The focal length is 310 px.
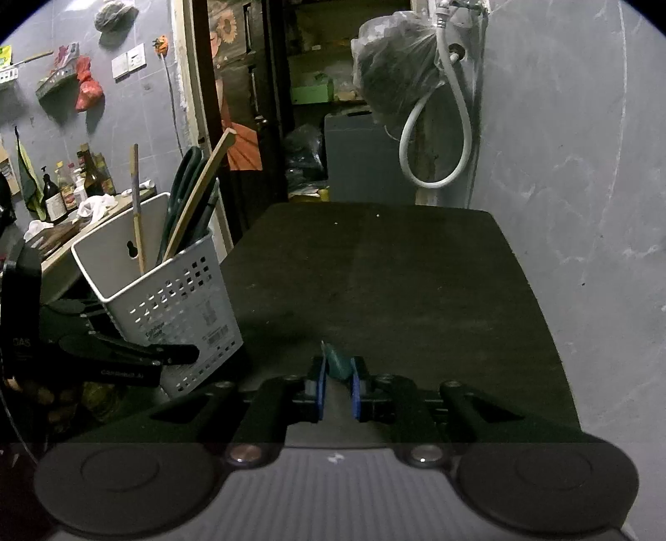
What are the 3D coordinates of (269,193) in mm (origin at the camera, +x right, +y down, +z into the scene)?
(-416, -585, 1810)

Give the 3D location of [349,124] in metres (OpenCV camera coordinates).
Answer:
(0.046, -0.651, 1.108)

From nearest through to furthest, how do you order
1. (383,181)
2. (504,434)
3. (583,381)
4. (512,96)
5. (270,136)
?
(504,434)
(583,381)
(512,96)
(383,181)
(270,136)

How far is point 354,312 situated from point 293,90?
1.96 m

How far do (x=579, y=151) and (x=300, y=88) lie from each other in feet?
6.50

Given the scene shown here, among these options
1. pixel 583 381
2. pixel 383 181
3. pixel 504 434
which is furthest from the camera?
pixel 383 181

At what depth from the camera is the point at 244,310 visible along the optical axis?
1.287 ft

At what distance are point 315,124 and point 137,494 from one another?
2197 millimetres

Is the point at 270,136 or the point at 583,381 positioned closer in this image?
the point at 583,381

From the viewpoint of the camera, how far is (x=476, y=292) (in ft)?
1.26

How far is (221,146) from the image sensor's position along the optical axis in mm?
178

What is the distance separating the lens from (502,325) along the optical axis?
0.33m

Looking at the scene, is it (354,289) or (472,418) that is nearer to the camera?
(472,418)

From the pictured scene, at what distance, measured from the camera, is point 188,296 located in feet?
0.82

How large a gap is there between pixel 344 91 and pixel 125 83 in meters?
1.46

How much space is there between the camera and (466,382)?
0.28 meters

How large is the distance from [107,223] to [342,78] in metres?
2.05

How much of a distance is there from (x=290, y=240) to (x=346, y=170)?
824 millimetres

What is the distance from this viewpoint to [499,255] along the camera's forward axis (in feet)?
1.50

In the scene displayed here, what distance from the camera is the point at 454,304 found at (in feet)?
1.22

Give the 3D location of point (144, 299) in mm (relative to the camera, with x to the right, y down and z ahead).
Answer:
(-154, 9, 213)

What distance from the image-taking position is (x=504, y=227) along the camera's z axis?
20.30 inches

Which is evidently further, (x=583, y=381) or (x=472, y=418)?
(x=583, y=381)
